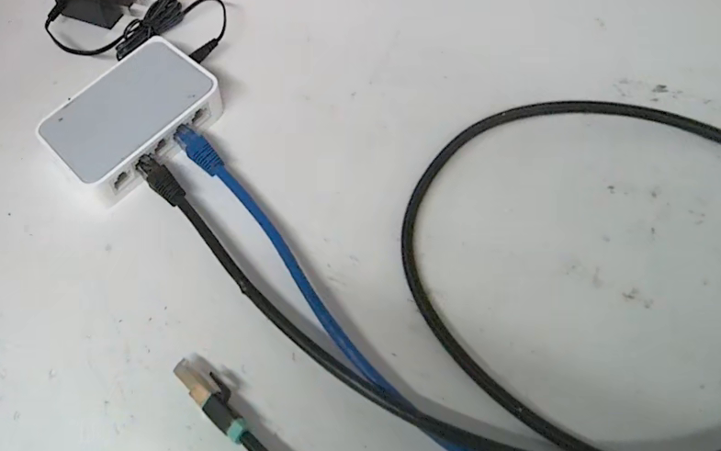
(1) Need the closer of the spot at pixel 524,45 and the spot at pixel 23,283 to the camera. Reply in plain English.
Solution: The spot at pixel 23,283 is nearer.
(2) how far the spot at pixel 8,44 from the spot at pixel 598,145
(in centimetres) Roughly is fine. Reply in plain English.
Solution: Roughly 39 centimeters in a straight line.
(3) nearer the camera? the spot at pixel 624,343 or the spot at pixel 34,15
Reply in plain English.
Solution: The spot at pixel 624,343, I think.
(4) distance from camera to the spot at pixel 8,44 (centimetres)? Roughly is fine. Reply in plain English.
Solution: That's 41 centimeters.
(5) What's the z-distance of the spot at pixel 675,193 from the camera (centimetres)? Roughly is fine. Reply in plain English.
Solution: Maybe 35 centimeters.
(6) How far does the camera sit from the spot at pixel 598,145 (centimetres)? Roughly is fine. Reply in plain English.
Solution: It's roughly 37 centimeters from the lens.
